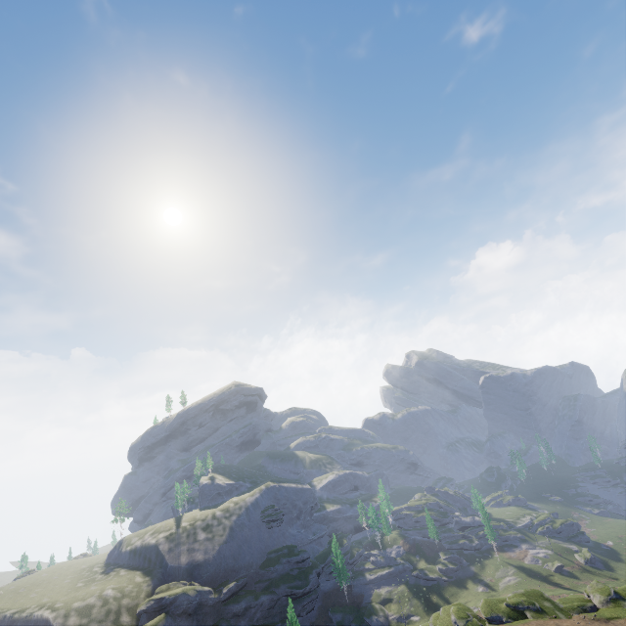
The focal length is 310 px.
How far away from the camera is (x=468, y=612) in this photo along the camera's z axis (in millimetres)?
44875

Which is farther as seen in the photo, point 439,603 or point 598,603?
point 439,603

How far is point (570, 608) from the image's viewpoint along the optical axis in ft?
141

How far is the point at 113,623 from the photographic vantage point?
221 ft

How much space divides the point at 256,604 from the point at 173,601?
1977 centimetres

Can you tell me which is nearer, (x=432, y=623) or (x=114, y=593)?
(x=432, y=623)

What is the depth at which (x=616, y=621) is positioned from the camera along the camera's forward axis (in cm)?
4012

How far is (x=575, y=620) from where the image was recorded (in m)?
40.7

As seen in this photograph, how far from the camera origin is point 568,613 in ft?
139

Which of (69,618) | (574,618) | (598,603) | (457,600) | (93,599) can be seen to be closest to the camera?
(574,618)

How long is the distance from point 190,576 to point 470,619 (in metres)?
68.9

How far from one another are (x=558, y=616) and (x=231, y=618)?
68228mm

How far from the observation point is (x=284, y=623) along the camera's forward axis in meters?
76.6

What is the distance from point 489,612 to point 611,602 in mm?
17024

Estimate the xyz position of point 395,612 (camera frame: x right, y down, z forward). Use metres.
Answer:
(20.89, 75.79, 79.12)

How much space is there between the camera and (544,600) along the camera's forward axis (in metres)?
44.1

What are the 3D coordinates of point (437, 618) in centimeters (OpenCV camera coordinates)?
(1864, 4568, 4678)

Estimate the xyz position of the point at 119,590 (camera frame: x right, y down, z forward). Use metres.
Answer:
(-45.98, 66.00, 74.50)

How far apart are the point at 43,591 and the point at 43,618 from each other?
15962 millimetres

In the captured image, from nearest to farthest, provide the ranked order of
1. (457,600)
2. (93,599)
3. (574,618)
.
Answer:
(574,618) → (93,599) → (457,600)

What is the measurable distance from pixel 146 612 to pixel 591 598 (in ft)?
273

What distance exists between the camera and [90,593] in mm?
74250

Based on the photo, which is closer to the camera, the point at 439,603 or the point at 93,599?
the point at 93,599
